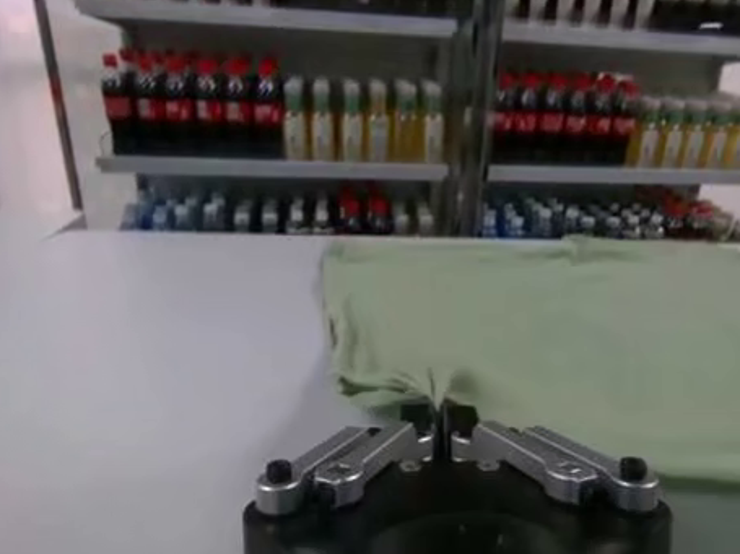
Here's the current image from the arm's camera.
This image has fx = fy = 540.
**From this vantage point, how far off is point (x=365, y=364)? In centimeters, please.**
Roughly 39.9 cm from the viewpoint.

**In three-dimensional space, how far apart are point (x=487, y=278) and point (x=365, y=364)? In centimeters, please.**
roughly 21.8 cm

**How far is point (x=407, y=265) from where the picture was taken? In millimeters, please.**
Its depth is about 588 mm.

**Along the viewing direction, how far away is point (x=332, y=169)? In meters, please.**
Around 1.413 m.

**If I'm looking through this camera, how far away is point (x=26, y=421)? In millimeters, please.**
340 mm, roughly.

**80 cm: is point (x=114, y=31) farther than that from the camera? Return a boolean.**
true

